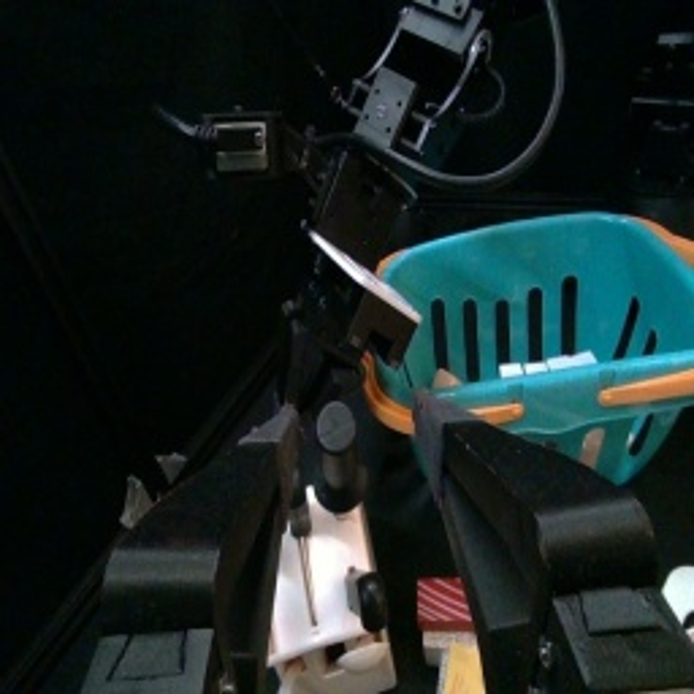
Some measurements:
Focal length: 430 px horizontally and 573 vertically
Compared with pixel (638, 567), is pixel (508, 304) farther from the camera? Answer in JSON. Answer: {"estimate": true}
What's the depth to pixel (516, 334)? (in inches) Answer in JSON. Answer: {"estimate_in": 17.9}
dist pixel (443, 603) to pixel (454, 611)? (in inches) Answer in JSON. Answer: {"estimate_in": 0.3}
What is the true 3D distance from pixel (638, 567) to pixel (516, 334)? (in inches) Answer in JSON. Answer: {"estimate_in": 16.0}
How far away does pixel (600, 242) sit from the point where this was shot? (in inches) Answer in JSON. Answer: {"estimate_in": 16.3}
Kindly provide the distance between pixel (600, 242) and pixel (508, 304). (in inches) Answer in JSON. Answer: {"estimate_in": 3.8}
